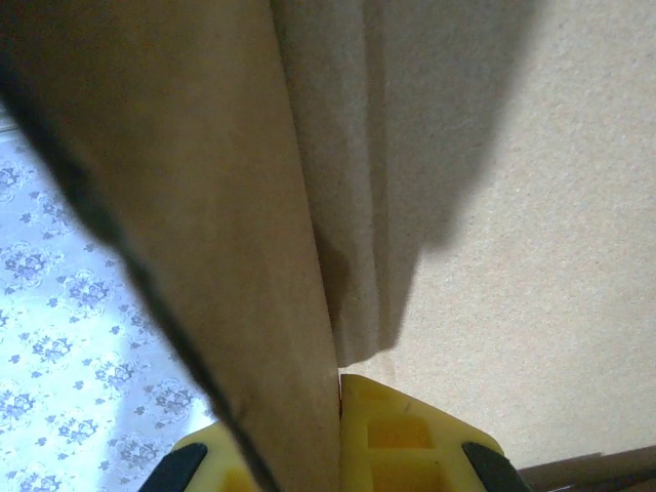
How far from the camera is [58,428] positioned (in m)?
0.53

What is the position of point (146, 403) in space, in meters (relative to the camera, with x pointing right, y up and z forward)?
(-0.251, -0.215, 0.543)

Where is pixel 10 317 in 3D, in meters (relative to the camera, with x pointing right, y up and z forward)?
(-0.418, -0.093, 0.520)

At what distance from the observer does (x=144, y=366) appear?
1.780 ft

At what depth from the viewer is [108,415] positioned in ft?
1.76

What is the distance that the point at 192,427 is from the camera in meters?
0.55

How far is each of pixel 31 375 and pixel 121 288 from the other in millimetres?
162

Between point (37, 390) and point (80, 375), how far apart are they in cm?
5.6

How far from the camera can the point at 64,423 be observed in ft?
1.74

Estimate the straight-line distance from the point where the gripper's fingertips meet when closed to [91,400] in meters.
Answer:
0.57

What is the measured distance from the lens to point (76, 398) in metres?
0.53

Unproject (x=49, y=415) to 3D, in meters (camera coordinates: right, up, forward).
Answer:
(-0.373, -0.225, 0.528)

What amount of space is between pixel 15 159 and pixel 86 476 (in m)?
0.43

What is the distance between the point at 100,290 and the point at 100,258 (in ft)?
0.14

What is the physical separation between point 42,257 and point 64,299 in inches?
2.43

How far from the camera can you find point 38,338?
1.721 ft

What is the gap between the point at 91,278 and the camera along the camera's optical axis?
53.3 centimetres

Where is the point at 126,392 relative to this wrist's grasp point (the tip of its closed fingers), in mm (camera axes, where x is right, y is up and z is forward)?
(-277, -163, 446)

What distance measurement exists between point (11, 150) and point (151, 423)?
406 mm

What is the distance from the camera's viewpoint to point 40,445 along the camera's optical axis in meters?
0.53
